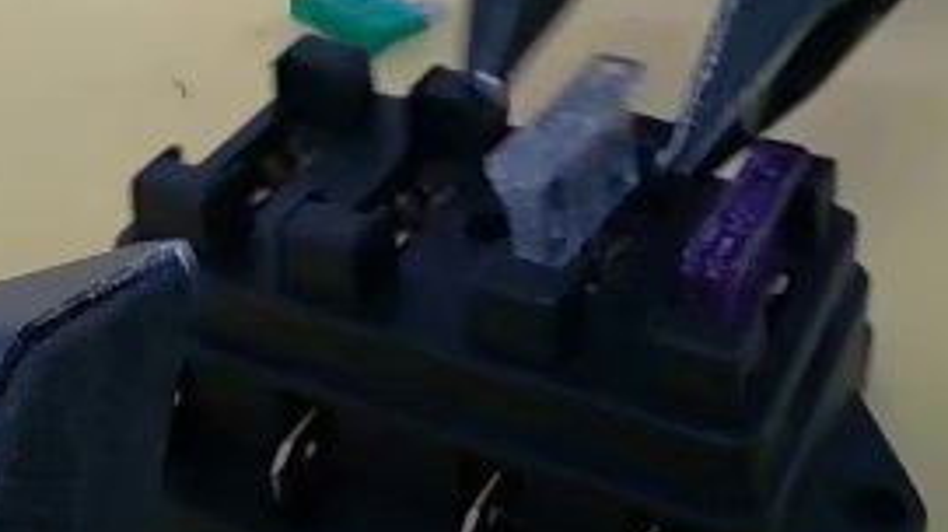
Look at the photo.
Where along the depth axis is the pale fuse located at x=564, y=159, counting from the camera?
Its depth is about 12.1 cm.

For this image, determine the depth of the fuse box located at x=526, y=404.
About 11.8 cm from the camera.

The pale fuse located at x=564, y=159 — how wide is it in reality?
About 1.1 cm, judging by the image.

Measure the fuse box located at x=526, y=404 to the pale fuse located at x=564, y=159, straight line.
Looks like 2.2 cm.

